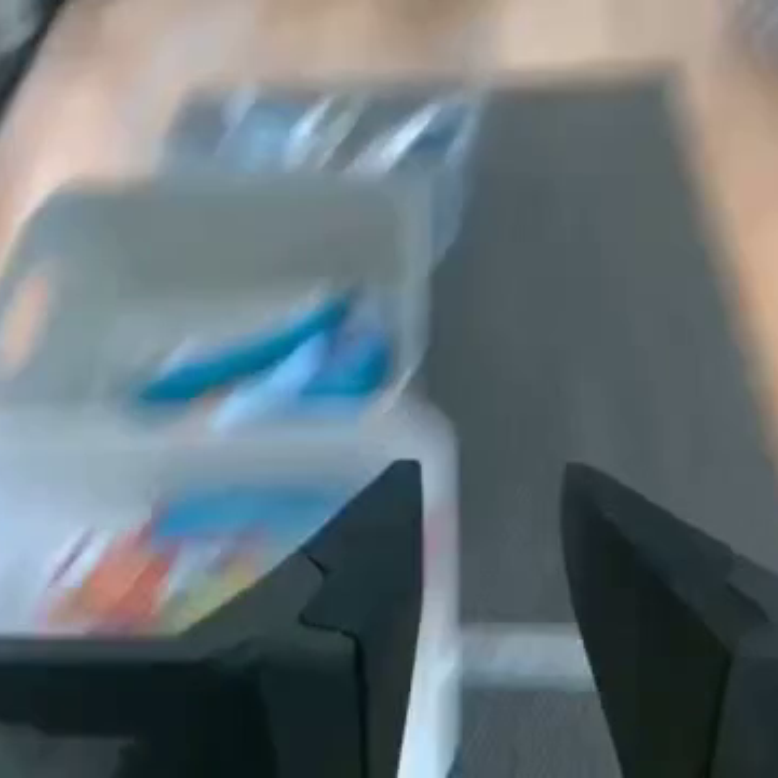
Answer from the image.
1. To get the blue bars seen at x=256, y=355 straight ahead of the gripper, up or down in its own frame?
down
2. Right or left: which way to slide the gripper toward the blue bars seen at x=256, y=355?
left
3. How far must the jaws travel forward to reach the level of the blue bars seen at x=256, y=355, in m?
0.224
